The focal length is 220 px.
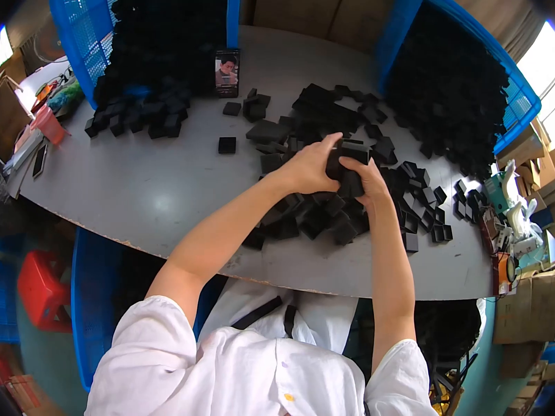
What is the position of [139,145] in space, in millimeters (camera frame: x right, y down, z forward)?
(-390, -179, 498)

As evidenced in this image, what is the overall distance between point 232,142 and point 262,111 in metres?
0.134

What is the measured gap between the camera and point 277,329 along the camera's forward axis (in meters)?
0.431

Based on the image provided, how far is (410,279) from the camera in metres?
0.317

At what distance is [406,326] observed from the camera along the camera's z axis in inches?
10.72

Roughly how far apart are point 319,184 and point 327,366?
0.277m

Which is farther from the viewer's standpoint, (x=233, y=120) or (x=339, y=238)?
(x=233, y=120)

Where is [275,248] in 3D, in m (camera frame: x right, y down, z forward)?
(-0.005, 0.088, 0.460)

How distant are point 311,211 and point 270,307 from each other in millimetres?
264

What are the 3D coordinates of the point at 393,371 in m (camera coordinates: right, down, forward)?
(0.159, 0.224, 0.198)

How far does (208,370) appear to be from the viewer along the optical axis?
0.536 ft

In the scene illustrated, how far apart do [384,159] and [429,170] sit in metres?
0.238

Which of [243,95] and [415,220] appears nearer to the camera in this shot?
[415,220]

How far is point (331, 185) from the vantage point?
0.343 m

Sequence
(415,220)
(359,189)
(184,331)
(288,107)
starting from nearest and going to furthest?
(184,331) < (359,189) < (415,220) < (288,107)

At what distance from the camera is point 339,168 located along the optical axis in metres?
0.350

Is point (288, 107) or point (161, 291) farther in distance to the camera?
point (288, 107)

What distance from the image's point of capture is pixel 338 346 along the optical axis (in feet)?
1.485

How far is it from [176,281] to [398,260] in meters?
0.358

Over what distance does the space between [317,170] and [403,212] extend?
1.191ft

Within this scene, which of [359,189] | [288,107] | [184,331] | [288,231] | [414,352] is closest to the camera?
[184,331]

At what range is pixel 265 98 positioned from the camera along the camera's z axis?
60.3 cm

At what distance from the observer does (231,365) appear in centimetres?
19.4
